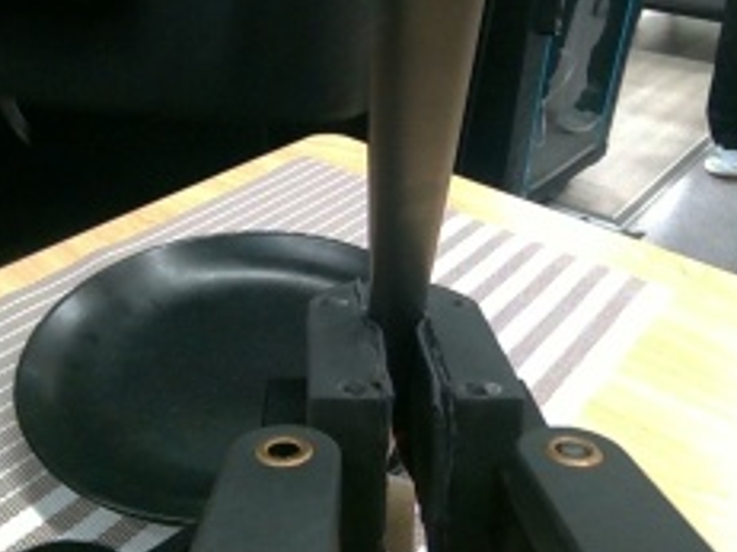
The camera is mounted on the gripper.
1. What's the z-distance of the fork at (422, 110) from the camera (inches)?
Approximately 2.2 in
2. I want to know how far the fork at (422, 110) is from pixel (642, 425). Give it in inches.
Approximately 12.4 in
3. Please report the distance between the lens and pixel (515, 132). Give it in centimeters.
Approximately 149.8 cm
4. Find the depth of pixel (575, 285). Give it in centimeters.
Approximately 43.1 cm
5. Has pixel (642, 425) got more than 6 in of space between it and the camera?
Yes
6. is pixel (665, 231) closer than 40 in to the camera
No
